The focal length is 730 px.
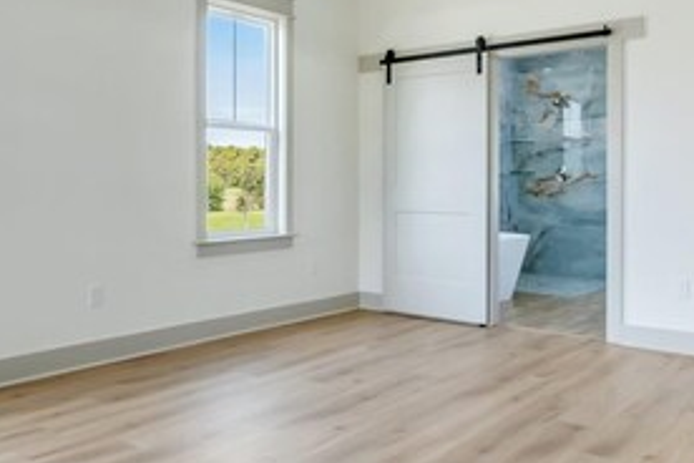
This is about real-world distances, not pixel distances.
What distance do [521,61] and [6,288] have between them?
578 cm

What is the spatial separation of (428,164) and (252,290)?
1.74 m

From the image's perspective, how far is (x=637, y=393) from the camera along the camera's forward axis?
13.0 ft

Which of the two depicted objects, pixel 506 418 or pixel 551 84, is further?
pixel 551 84

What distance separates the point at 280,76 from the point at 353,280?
1875 millimetres

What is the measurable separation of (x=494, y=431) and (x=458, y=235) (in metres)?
2.58

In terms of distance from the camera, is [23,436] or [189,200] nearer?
[23,436]

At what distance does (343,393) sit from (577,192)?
16.0ft

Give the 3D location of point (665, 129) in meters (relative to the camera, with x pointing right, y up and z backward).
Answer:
(2.00, 0.67, -4.86)

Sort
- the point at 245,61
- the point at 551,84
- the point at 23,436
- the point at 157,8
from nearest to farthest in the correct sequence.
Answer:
the point at 23,436 → the point at 157,8 → the point at 245,61 → the point at 551,84

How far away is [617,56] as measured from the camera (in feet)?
16.3

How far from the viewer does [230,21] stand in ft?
16.9

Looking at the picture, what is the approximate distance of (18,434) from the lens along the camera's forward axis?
308cm

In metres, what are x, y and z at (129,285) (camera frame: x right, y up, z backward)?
(-1.36, -0.33, -4.43)

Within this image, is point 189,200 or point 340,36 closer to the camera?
point 189,200

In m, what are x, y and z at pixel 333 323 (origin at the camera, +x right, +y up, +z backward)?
(-0.13, -0.69, -5.71)

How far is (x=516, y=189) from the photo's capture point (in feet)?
26.9

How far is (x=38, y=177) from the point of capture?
3.89 meters

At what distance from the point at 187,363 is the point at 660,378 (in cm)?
266

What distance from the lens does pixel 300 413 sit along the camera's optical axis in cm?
348

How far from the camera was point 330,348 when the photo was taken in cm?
484

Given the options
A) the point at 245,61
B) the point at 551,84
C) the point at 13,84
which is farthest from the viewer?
the point at 551,84

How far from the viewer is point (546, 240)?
26.6 ft
